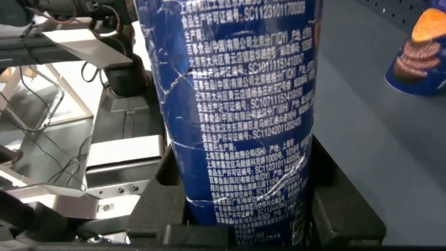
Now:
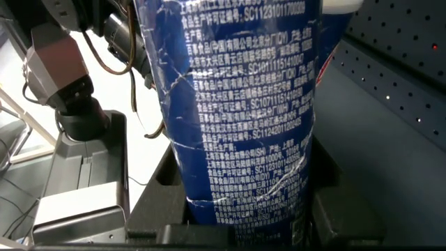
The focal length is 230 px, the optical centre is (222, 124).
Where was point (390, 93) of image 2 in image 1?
out of view
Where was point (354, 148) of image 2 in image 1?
[428, 112]
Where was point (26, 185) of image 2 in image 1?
[60, 146]
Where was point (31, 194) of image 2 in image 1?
[67, 152]
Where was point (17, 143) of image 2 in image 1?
[51, 107]
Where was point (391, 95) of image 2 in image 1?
out of view
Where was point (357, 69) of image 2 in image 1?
hidden
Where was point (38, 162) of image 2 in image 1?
[71, 126]
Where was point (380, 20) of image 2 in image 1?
out of view
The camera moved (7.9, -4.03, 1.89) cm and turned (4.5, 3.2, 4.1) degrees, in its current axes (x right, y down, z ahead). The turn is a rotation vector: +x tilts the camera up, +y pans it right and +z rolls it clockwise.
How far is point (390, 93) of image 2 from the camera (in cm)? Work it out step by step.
In image 1: out of view, so can't triangulate
Depth ≈ 32.1 cm
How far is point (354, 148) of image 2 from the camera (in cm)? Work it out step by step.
In image 1: (428, 112)
Lens distortion: small
Without the rotation = (428, 112) rotated by (-4.5, -3.2, -4.1) degrees = (405, 117)
Parallax in x = 405 - 354 = 51 px
Pixels from centre = 405 - 222 = 183 px
Depth = (focal length · move right - pixels from centre · move ahead) / parallax = (230 · 7.9 - 183 · 1.89) / 51 = (1817 - 345.87) / 51 = 1471.13 / 51 = 28.8 cm
